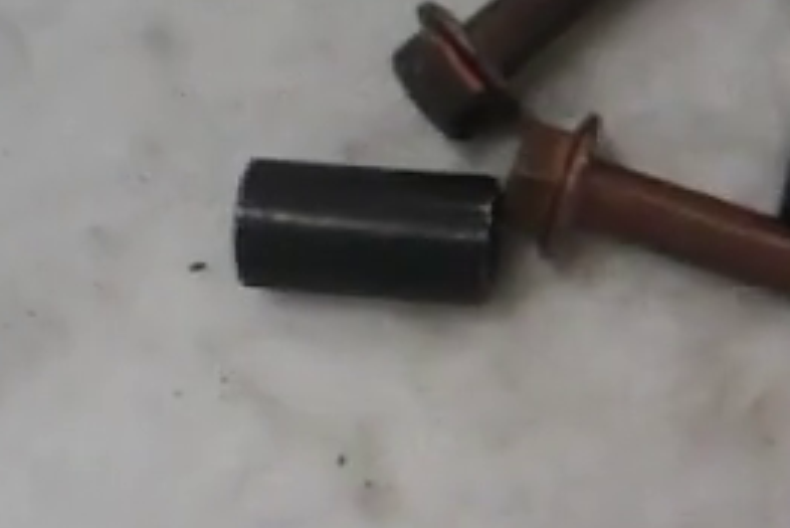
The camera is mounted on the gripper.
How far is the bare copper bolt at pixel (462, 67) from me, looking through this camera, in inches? Approximately 7.6 inches.
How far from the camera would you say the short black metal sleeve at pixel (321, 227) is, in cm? Its depth is about 19.3 centimeters.
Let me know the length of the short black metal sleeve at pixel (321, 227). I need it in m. 0.035 meters.
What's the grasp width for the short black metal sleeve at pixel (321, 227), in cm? Somewhere near 1.6 centimeters.
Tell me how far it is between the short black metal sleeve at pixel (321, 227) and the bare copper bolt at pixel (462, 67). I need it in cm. Estimated: 2.8 centimeters.
